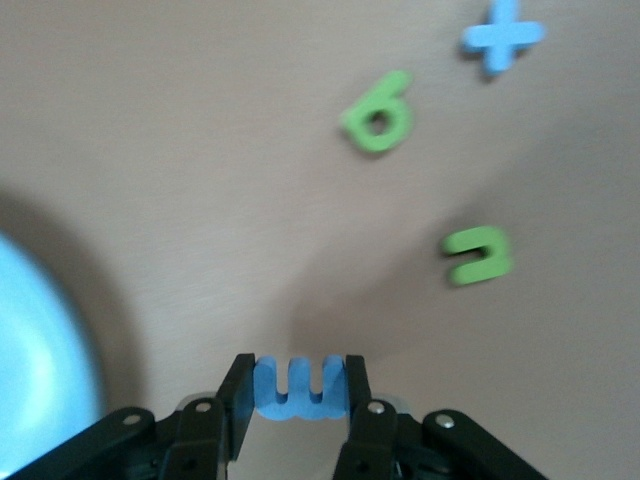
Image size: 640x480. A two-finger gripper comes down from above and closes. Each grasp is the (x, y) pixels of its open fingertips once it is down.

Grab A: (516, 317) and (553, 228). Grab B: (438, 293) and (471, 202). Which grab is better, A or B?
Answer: B

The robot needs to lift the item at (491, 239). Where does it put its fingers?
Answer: [[423, 267], [524, 238]]

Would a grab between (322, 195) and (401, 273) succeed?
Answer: No

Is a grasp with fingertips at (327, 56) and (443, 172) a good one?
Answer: Yes

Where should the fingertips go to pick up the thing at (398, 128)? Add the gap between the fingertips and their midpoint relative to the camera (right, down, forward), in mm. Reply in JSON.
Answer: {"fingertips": [[350, 76], [418, 157]], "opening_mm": 46, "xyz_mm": [27, -55, 169]}

